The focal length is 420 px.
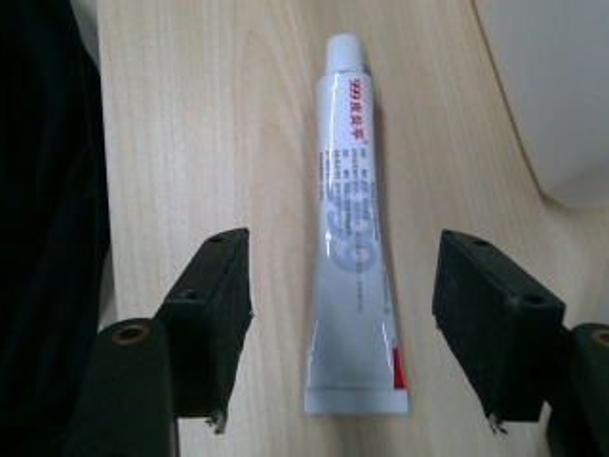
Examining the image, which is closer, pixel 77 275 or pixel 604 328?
pixel 604 328

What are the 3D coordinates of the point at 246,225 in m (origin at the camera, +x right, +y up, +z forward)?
(-0.023, 0.001, 0.161)

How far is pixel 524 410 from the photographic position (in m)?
0.074

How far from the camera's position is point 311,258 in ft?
0.515

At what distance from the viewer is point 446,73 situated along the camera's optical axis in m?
0.169

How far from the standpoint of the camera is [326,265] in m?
0.142

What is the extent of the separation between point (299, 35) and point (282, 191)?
0.230 ft

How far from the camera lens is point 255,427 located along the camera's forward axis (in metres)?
0.146

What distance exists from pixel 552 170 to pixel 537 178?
12 millimetres

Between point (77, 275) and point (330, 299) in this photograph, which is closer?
point (330, 299)

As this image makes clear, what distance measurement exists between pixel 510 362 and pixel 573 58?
9.5 centimetres

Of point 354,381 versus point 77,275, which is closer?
point 354,381

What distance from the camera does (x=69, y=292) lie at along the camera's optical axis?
8.52 inches

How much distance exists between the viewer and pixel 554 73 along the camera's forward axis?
0.419ft

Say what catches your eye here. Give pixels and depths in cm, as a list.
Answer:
- tube (354, 229): 14.1 cm

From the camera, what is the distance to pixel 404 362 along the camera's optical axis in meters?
0.147

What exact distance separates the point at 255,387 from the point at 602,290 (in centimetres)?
12.9

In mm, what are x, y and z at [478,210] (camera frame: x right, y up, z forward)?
(66, 7, 157)
